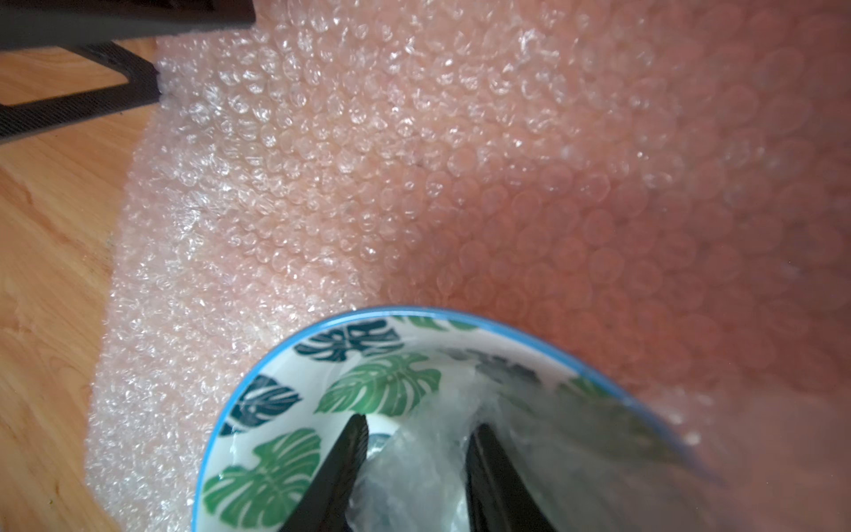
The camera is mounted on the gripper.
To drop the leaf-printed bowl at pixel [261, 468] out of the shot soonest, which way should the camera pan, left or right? right
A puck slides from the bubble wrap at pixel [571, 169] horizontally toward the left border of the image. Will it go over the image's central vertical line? yes
